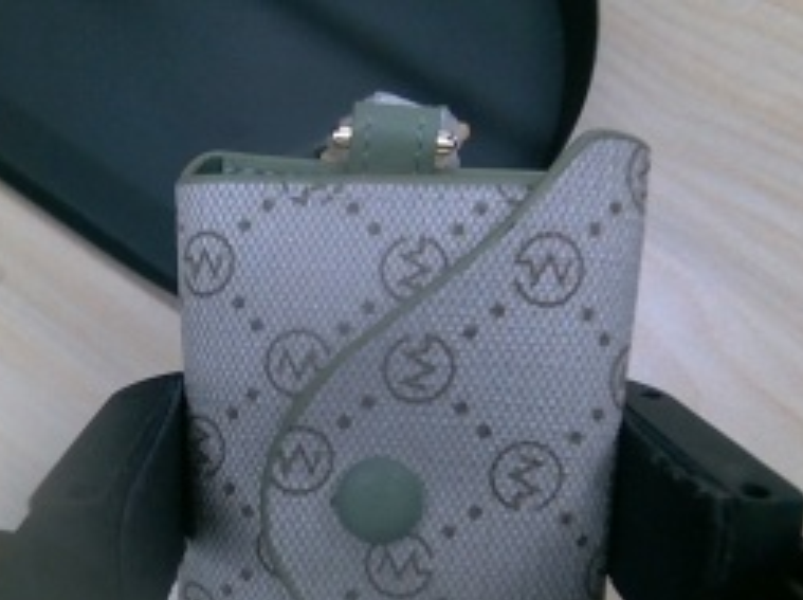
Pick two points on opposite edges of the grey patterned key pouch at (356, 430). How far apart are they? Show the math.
Actual size ~ 5.0 cm
Opposite edges: (191, 428), (613, 435)
Size in the image = sqrt((613 - 191)**2 + (435 - 428)**2) = 422 px
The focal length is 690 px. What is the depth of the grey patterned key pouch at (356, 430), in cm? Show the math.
Distance = focal length * actual size / size in the image = 690 * 5.0 / 422 = 8.2 cm
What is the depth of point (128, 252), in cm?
21.5
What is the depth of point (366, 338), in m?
0.077
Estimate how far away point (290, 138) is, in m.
0.209
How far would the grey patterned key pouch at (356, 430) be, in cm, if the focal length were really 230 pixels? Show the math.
Distance = focal length * actual size / size in the image = 230 * 5.0 / 422 = 2.7 cm
